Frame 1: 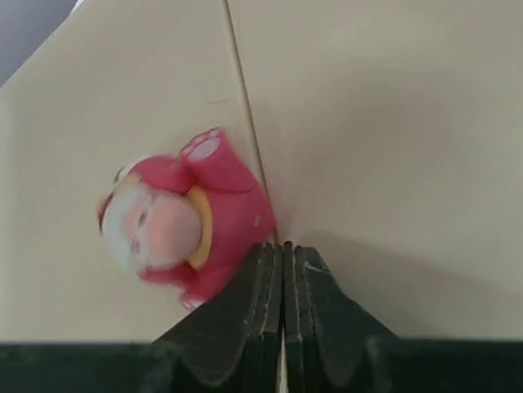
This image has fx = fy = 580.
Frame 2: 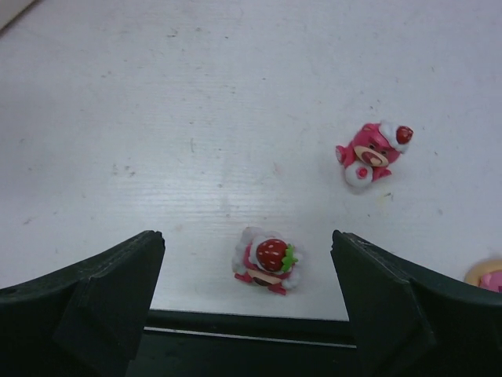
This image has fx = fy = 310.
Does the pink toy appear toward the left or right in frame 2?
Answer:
right
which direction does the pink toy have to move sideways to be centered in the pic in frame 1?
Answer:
right
